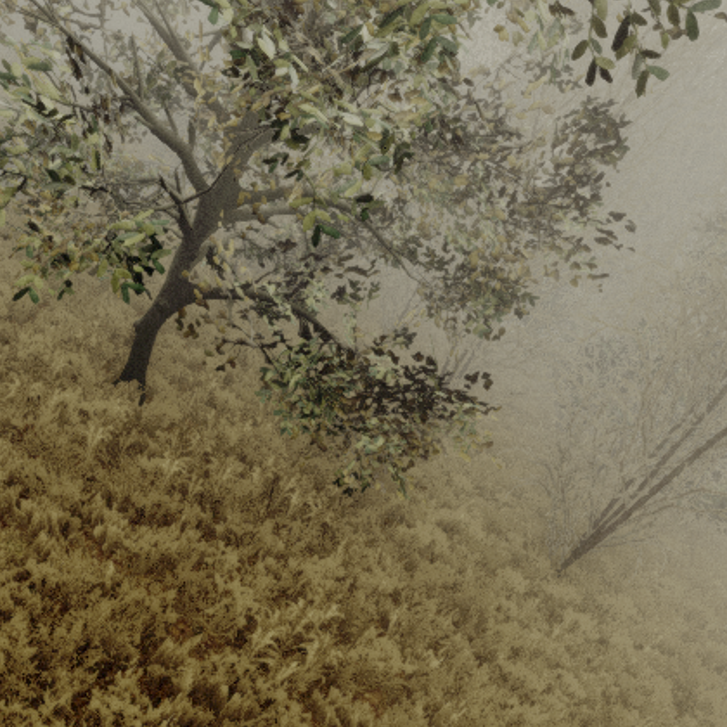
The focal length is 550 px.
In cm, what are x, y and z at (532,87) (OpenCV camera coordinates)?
(197, -327, 742)

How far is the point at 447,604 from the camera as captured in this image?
7.54 m

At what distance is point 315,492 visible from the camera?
7859 mm

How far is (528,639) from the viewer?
7641 millimetres

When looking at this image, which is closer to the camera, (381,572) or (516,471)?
(381,572)

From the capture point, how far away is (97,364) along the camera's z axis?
8575 millimetres

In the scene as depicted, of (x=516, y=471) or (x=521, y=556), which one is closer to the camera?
(x=521, y=556)

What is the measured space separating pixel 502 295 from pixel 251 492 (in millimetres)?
4569

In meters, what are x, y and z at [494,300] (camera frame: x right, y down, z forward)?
(1.81, -0.84, 8.36)

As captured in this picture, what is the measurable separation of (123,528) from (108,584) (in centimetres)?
100

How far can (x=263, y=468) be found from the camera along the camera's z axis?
7.58 meters

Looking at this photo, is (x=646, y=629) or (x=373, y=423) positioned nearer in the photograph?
(x=373, y=423)

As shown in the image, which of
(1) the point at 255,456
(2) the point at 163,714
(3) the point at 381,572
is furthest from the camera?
(1) the point at 255,456

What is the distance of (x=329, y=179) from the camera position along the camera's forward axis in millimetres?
3700

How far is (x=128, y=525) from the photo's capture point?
624cm

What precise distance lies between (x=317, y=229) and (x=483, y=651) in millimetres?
6284

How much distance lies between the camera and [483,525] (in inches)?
404

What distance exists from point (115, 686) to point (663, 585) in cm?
1219

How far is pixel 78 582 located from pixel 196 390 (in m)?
5.02

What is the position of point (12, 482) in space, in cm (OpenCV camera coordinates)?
(-401, 135, 578)

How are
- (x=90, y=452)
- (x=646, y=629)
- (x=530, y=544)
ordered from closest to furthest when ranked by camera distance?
(x=90, y=452) < (x=646, y=629) < (x=530, y=544)

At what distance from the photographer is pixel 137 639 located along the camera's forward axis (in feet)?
14.6

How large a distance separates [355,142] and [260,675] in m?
4.58
